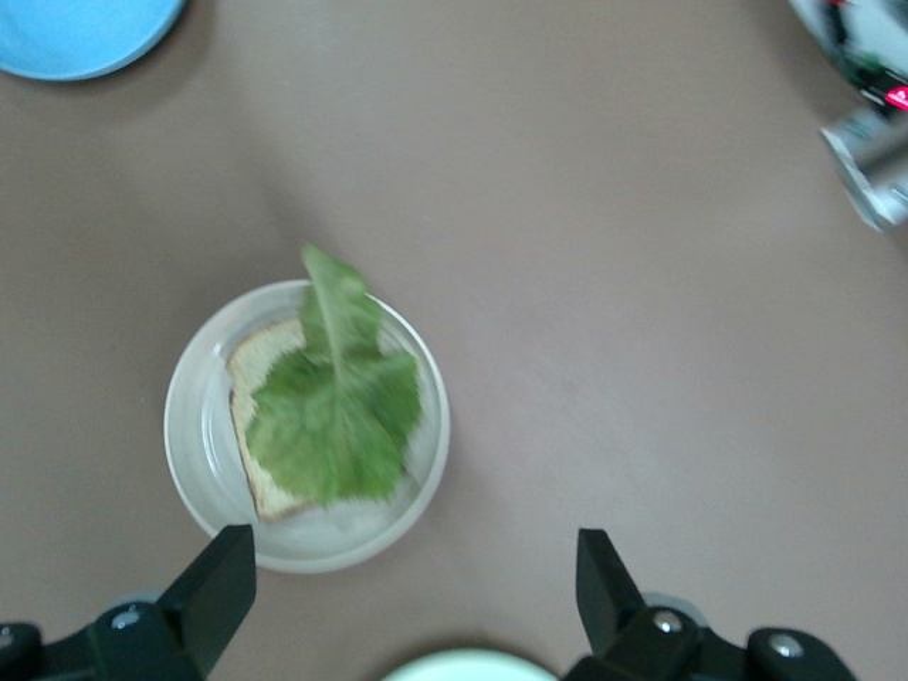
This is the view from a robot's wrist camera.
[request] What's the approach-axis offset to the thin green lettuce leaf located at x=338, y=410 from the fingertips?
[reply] 21.8 cm
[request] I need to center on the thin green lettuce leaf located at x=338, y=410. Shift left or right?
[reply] Left
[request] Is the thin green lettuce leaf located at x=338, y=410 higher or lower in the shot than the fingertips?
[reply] Higher
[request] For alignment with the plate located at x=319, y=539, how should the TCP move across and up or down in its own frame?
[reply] Left by 8.4 cm, then down by 10.3 cm
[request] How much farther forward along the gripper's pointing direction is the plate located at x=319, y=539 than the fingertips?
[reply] 21.0 cm
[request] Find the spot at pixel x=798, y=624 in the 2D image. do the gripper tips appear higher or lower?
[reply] Higher
